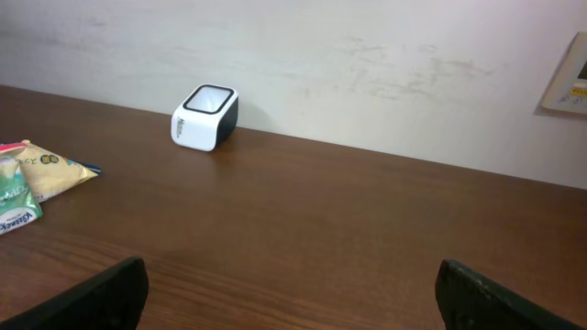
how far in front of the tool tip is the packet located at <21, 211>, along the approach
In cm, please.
20.1cm.
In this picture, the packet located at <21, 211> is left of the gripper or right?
Left.
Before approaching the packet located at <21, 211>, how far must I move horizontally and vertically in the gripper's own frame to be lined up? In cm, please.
29.9cm to the left, then 11.2cm down.
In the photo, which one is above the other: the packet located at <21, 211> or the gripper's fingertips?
The packet located at <21, 211>.
